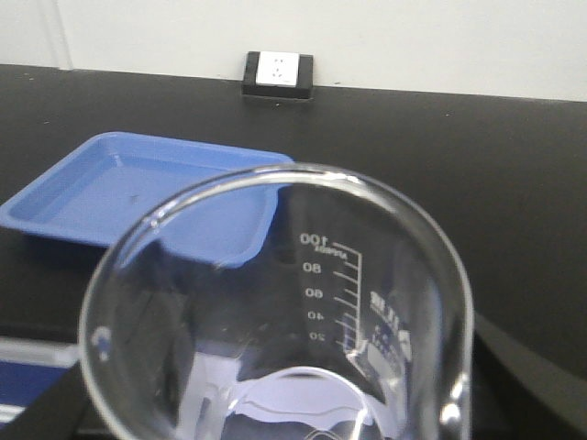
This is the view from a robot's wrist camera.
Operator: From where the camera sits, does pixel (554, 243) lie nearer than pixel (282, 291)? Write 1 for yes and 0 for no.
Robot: 0
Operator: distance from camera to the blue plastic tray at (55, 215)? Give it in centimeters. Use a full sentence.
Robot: The camera depth at the blue plastic tray at (55, 215) is 60.2 centimetres.
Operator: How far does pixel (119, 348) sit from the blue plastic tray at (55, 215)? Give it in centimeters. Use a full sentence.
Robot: Measured point to point, the blue plastic tray at (55, 215) and pixel (119, 348) are 58.2 centimetres apart.
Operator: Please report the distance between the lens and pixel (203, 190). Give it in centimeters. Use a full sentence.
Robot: Pixel (203, 190) lies at roughly 10.9 centimetres from the camera.
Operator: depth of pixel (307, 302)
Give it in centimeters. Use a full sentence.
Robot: The camera depth at pixel (307, 302) is 12.4 centimetres.
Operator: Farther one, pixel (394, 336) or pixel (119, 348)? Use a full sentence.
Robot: Of pixel (394, 336) and pixel (119, 348), the more remote from the camera is pixel (394, 336).
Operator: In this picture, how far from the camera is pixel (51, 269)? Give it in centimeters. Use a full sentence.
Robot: The camera's distance to pixel (51, 269) comes out to 52.7 centimetres.
